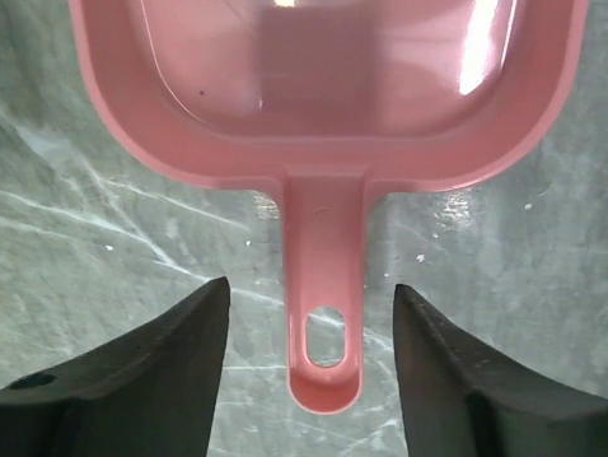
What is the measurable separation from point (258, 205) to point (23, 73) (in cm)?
9.3

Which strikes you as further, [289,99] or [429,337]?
[289,99]

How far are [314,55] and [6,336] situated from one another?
19.1 cm

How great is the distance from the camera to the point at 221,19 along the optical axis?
0.531 ft

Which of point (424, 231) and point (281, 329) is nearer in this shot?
point (424, 231)

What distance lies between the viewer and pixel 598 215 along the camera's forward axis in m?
0.179

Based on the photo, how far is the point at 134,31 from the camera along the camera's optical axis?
0.165m

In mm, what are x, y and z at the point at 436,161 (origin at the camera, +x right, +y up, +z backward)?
(42, 21, -156)

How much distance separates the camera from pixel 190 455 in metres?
0.111

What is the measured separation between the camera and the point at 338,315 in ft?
0.691

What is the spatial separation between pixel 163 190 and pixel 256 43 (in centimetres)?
6.6

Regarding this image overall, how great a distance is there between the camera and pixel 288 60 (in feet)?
0.542

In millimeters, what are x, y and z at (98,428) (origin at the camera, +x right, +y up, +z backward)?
(-28, -27, -69)

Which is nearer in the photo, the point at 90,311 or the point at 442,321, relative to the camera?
the point at 442,321

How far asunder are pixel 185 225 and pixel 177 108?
4.7 centimetres

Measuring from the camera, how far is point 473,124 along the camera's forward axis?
0.166 meters

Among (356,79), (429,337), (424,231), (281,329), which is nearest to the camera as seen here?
(429,337)

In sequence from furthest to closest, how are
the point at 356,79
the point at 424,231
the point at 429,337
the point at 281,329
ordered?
1. the point at 281,329
2. the point at 424,231
3. the point at 356,79
4. the point at 429,337

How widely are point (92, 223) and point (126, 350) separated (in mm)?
123

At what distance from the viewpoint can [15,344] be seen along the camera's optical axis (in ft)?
0.781

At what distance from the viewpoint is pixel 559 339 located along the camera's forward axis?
0.679 feet

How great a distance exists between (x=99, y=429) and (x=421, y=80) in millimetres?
139

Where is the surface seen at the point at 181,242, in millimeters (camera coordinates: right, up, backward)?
(-49, -6, -203)
